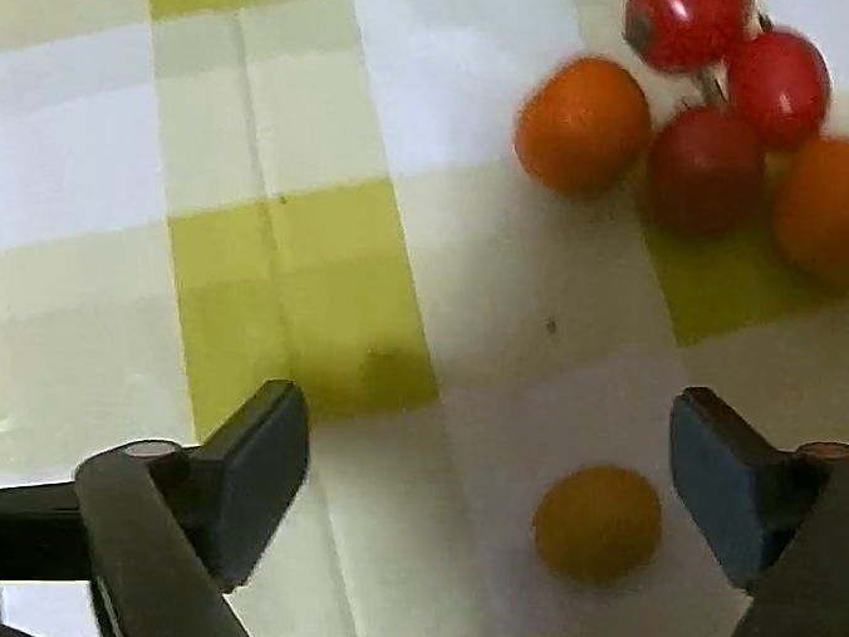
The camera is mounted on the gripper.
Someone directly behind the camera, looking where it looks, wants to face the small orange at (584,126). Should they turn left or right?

Right.

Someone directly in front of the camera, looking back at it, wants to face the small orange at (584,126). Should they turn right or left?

Left.

